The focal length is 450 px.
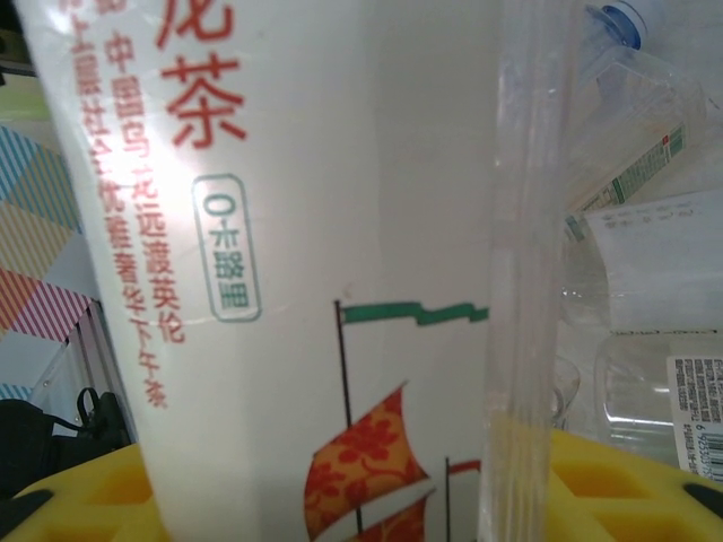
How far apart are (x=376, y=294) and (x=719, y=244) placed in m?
0.189

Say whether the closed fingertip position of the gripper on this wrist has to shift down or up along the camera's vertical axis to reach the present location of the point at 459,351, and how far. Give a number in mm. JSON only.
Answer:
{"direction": "up", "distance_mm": 25}

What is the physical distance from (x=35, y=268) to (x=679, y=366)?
73.4cm

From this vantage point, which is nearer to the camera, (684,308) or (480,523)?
(480,523)

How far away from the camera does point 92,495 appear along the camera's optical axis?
0.203 feet

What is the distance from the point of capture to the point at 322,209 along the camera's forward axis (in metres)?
0.048

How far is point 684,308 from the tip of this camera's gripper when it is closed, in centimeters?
15.1

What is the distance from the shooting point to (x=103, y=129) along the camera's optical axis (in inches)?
1.80

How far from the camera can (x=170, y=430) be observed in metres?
0.053

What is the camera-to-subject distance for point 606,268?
19.8 centimetres

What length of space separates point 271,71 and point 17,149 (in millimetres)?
674

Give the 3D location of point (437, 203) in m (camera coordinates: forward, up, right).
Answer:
(0.050, 0.008, 0.009)

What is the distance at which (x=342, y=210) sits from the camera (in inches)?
1.89

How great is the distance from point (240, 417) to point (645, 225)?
199 millimetres

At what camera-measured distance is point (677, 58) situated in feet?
0.868

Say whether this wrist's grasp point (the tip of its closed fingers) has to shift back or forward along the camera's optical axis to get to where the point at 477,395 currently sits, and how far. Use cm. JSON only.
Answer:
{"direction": "back", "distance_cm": 3.7}

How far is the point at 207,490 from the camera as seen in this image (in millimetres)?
54

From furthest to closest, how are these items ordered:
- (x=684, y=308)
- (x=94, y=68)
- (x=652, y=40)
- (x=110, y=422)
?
1. (x=110, y=422)
2. (x=652, y=40)
3. (x=684, y=308)
4. (x=94, y=68)

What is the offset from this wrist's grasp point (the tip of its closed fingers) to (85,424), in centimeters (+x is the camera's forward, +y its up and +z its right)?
(43.4, -14.6, -32.6)

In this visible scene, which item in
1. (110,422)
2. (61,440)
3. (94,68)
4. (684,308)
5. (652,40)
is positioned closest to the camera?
(94,68)

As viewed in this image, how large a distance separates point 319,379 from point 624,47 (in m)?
0.291

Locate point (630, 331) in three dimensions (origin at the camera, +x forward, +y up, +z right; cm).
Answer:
(18.2, -2.4, 11.3)

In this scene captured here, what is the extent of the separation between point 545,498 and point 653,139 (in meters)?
0.223

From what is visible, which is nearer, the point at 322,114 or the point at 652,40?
the point at 322,114

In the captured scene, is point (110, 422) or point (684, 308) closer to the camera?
point (684, 308)

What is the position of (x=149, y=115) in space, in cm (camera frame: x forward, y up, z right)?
(4.4, 1.6, -2.1)

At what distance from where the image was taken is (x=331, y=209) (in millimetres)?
48
